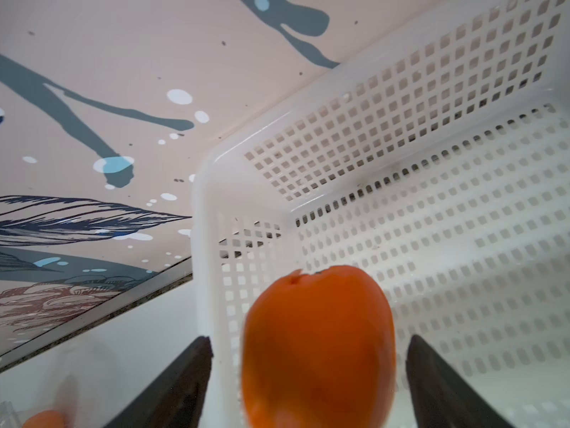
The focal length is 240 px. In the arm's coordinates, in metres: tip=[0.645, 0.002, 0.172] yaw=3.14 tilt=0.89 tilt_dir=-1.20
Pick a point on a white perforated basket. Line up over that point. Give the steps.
White perforated basket: pixel (454, 168)
Where the gripper would land: (373, 324)
Error right in the picture ~ 0.085 m
Error up in the picture ~ 0.126 m
Picture right, in the arm's axes = (cos(yaw), sin(yaw)) = (cos(3.14), sin(3.14)) = (-1.000, 0.002)
Picture up, in the arm's axes = (-sin(yaw), cos(yaw)) = (-0.002, -1.000)
Move = error right * picture right + error up * picture up = 0.085 * (-1.000, 0.002) + 0.126 * (-0.002, -1.000) = (-0.085, -0.126) m
Target = tip + move = (0.645, 0.002) + (-0.085, -0.126) = (0.560, -0.124) m
Length of the move = sqrt((-0.085)**2 + (-0.126)**2) = 0.152 m
Lined up to begin with (within 0.02 m)? 0.152 >= 0.02, so no
